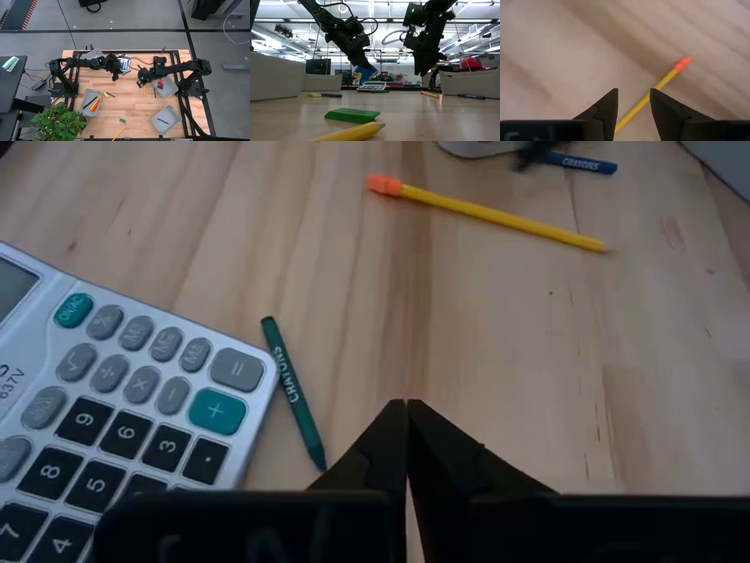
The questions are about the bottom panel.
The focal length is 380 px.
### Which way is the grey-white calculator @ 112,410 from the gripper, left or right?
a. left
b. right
a

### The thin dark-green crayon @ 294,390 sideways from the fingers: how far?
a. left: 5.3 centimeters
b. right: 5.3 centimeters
a

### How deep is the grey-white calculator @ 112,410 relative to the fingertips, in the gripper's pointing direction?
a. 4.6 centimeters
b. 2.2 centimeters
a

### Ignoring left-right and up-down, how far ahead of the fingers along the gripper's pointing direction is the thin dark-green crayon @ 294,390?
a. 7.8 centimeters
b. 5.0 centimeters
a

